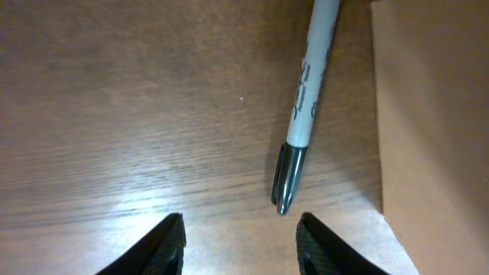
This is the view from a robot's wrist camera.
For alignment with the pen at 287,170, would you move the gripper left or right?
I'm going with right.

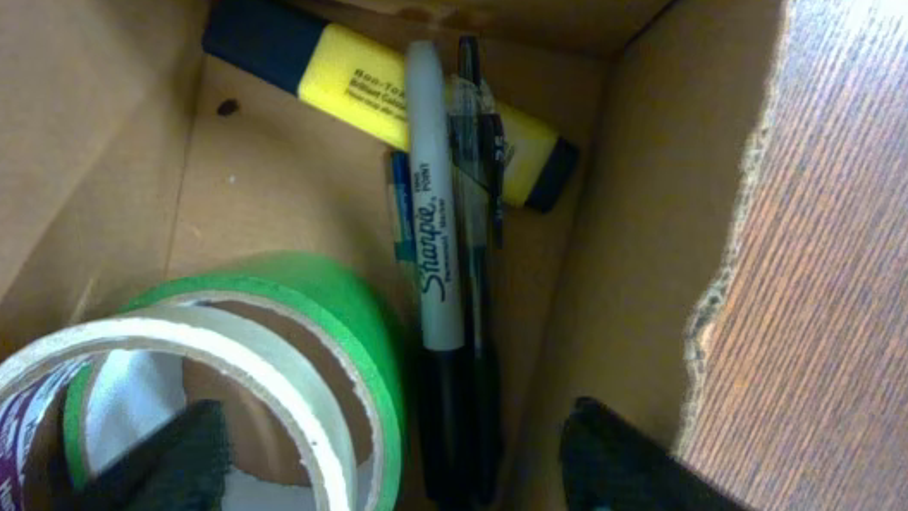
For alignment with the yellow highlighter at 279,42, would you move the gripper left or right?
I'm going with left.

